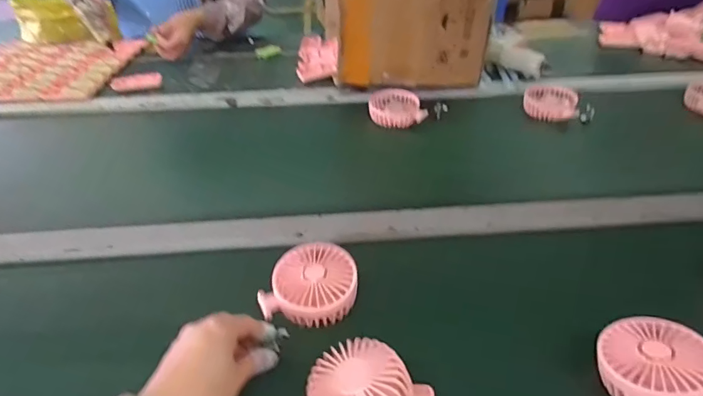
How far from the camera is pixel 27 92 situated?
887 mm

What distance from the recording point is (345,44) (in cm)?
80.9

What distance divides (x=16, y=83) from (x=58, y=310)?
25.58 inches

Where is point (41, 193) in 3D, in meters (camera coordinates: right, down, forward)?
(-0.694, -0.011, 1.020)

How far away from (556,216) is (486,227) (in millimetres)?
98

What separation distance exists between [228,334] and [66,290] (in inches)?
9.74

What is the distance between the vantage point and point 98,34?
102.9 centimetres

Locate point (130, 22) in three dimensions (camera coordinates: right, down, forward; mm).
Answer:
(-567, -449, 1171)

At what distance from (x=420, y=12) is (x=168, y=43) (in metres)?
0.567

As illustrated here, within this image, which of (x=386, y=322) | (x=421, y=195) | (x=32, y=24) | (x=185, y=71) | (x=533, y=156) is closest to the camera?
(x=386, y=322)

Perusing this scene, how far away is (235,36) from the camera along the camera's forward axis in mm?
1141

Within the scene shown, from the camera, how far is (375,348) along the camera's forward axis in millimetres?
403

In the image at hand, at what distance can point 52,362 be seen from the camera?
1.584ft

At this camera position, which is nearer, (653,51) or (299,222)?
(299,222)

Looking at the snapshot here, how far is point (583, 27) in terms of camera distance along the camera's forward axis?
44.78 inches

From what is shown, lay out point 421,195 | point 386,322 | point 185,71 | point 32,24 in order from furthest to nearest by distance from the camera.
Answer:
point 32,24 → point 185,71 → point 421,195 → point 386,322

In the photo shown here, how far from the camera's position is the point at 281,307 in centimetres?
46.5

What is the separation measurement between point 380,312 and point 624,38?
3.017 feet

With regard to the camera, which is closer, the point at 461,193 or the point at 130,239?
the point at 130,239

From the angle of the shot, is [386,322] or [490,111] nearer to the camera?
[386,322]

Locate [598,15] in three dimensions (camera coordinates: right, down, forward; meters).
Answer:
(0.680, -0.502, 1.258)

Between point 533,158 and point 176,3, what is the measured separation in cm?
90.5

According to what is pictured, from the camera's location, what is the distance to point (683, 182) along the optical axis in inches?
33.84
